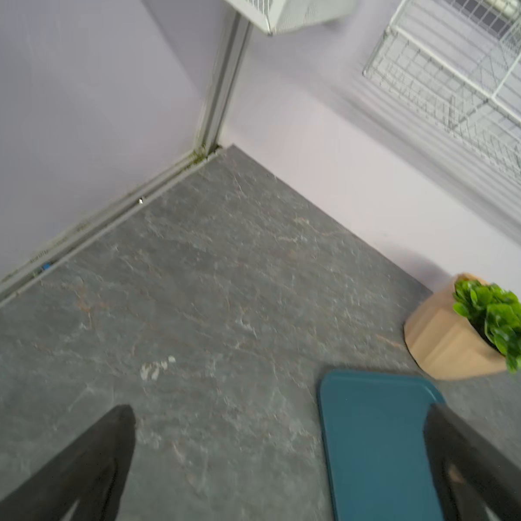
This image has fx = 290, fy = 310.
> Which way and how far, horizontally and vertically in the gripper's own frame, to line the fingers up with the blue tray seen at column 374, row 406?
13.6 centimetres right and 25.2 centimetres down
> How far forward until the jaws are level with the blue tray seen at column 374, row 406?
20.0 centimetres
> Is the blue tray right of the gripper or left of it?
right
